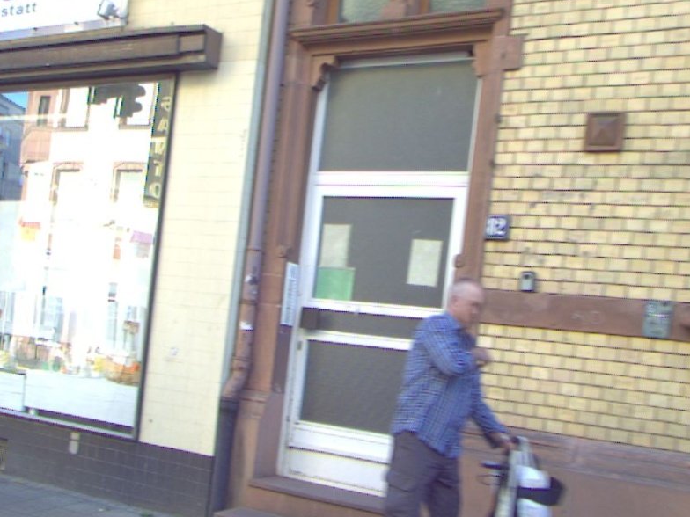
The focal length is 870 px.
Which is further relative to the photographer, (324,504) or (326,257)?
(326,257)

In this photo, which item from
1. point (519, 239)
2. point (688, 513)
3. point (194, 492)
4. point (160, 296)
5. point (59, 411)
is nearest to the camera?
point (688, 513)

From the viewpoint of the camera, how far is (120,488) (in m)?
6.45

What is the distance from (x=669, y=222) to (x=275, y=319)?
2.69 m

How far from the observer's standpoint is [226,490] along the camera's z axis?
6000 millimetres

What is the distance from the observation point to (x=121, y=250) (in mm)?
7601

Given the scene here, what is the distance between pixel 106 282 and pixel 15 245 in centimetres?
131

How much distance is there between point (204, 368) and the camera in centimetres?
625

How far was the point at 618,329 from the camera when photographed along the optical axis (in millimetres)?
5124

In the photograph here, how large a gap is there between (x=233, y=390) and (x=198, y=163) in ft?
5.41

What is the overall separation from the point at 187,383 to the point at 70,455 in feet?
4.07

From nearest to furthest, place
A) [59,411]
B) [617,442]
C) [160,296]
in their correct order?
[617,442] → [160,296] → [59,411]

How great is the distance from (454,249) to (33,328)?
4.11m

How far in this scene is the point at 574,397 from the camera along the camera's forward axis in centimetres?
518

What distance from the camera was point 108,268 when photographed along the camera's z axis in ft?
25.5

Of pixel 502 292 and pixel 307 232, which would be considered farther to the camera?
pixel 307 232

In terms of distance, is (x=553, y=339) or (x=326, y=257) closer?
(x=553, y=339)

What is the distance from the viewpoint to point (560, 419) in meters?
5.20

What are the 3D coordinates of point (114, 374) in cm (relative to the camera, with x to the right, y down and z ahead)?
(-186, 89, 687)

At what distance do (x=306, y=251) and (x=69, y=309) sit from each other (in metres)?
2.72

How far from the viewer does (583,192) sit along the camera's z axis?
5.35 metres

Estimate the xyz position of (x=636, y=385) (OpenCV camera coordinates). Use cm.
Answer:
(169, 71, 504)

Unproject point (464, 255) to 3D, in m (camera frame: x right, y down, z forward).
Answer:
(0.76, -0.01, 5.70)
